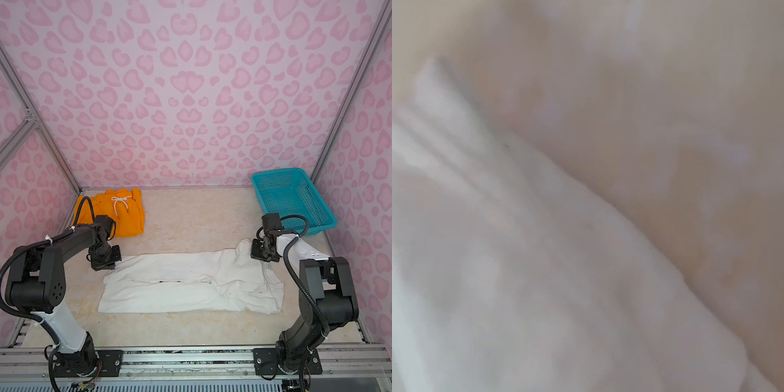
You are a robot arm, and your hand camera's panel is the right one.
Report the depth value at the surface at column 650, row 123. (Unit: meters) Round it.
0.11 meters
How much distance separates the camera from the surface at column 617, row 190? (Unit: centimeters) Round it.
12 centimeters
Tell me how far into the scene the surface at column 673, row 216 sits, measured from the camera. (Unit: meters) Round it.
0.11 meters
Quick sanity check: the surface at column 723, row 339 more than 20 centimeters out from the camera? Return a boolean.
false
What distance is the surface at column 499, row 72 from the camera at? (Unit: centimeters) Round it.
12 centimeters
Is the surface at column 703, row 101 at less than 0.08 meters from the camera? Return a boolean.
false
